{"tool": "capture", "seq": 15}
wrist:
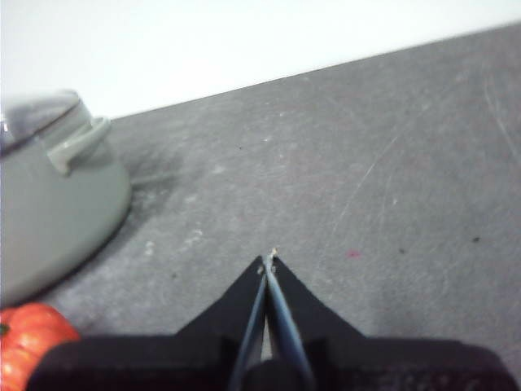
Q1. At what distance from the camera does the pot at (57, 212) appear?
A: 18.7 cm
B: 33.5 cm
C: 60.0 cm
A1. B

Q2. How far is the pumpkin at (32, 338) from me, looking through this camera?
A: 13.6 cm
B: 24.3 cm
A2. B

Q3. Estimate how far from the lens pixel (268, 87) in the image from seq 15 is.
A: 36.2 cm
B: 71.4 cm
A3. B

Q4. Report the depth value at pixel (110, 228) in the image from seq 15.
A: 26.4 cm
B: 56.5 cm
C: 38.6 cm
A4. C

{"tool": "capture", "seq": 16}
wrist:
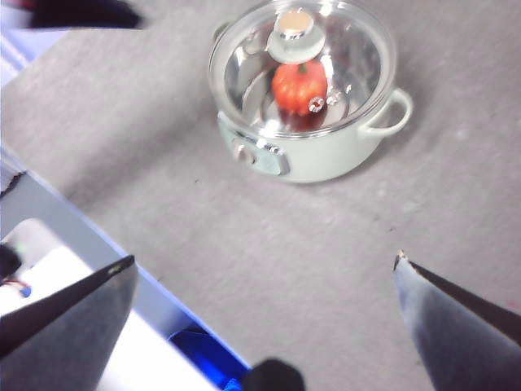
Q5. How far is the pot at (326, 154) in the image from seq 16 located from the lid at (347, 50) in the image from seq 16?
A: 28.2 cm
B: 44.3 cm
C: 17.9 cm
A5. C

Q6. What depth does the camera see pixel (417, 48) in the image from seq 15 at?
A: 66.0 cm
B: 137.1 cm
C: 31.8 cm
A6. A

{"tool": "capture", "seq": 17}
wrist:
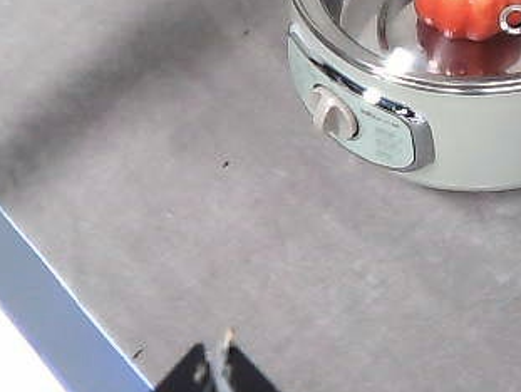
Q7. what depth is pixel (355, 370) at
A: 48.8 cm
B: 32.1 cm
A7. A

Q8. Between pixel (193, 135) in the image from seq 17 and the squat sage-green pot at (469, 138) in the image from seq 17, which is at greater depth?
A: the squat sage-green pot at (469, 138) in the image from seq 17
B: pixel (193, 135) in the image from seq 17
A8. B

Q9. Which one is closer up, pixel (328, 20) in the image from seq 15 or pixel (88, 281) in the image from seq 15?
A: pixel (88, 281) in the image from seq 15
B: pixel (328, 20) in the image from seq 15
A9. A

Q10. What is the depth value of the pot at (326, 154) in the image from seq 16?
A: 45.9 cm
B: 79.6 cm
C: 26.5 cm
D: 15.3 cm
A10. A

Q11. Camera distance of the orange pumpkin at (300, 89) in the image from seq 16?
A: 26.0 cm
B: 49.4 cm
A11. B

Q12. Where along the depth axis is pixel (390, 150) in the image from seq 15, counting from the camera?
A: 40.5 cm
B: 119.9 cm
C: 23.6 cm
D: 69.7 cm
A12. A

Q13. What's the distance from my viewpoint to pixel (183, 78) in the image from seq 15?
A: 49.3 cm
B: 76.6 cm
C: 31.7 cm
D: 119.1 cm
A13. B

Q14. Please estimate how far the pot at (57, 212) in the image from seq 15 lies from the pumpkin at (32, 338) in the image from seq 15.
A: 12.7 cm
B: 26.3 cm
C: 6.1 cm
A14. A

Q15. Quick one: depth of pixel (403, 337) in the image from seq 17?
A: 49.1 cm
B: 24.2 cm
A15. A

